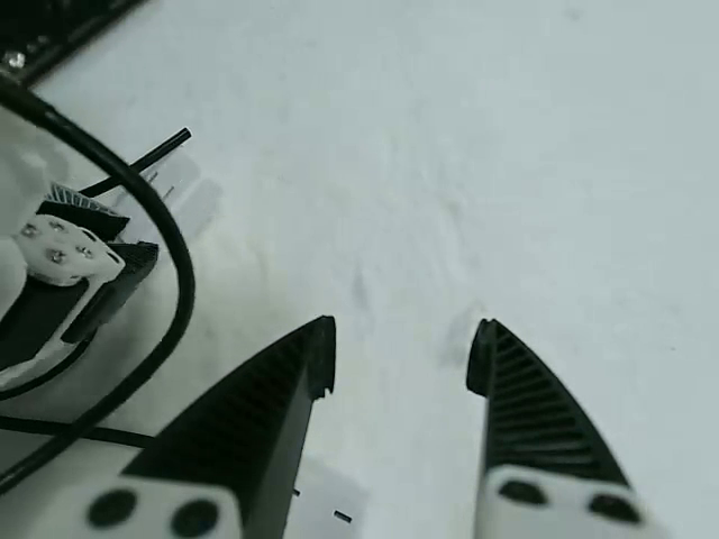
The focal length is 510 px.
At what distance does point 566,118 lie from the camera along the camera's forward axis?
0.246 metres

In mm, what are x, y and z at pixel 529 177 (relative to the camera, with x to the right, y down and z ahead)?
(75, -43, 239)

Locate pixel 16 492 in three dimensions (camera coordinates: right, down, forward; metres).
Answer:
(-0.149, 0.094, 0.212)

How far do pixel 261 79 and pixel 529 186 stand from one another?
0.141 meters

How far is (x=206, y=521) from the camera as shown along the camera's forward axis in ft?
0.231

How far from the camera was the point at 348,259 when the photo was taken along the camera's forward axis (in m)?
0.232

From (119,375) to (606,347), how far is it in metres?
0.212

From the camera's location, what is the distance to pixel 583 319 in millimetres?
225

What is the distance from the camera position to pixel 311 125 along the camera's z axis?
0.247 meters

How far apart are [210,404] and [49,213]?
0.131 metres

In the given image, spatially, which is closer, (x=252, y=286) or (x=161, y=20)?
(x=252, y=286)

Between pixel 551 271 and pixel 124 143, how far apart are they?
0.210 m

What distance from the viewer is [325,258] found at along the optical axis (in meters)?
0.232

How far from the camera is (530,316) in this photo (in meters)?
0.225

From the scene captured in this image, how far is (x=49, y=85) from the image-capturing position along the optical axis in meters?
0.253

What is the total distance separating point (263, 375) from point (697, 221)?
0.218 m

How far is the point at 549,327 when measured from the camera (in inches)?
8.83

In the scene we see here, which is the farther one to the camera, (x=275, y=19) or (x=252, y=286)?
(x=275, y=19)

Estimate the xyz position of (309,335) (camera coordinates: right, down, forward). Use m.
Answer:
(-0.015, 0.016, 0.127)
